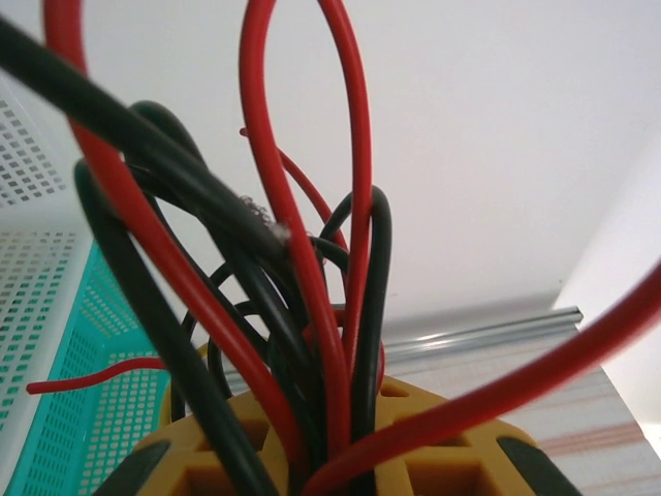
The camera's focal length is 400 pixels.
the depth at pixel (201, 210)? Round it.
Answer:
0.06 m
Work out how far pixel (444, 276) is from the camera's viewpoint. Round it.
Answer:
0.86 m
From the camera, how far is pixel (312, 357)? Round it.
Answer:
0.07 m
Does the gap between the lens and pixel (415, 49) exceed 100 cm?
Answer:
no
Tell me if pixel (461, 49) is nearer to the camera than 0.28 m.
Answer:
no
